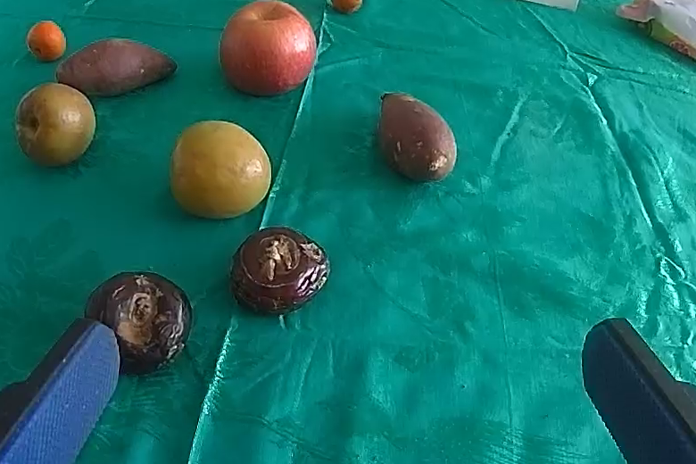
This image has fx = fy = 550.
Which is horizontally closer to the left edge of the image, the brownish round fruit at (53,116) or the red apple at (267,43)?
The brownish round fruit.
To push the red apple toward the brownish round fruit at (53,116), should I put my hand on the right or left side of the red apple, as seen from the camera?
Right.
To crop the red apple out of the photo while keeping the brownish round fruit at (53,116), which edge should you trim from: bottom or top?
Top.
